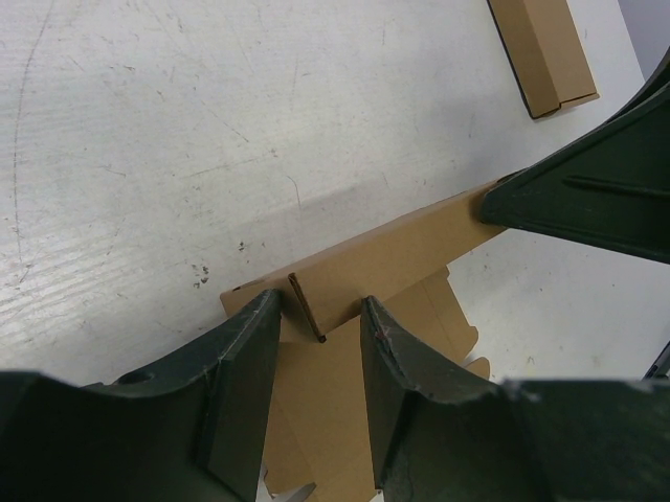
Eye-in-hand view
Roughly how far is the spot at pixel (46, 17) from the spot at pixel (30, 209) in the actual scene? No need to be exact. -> 9 centimetres
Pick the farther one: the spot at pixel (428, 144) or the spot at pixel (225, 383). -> The spot at pixel (428, 144)
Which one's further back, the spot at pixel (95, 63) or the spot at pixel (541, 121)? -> The spot at pixel (541, 121)
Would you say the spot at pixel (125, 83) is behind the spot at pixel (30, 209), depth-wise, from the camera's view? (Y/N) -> Y
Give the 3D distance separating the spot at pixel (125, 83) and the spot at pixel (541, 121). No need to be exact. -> 36 centimetres
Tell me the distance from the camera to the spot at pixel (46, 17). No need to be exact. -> 18 centimetres
